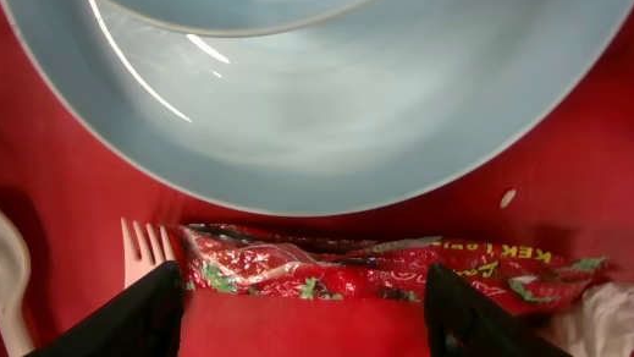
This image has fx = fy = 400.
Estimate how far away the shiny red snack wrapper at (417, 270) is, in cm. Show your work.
True span ≈ 14.0 cm
Edges: (186, 254), (593, 283)
Apparent span = √((593 - 186)² + (283 - 254)²) = 408 px
Distance = focal length × true span / apparent span = 400 × 14.0 / 408 = 13.7 cm
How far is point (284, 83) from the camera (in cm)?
13.3
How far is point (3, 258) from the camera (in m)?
0.164
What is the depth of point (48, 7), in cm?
13.1
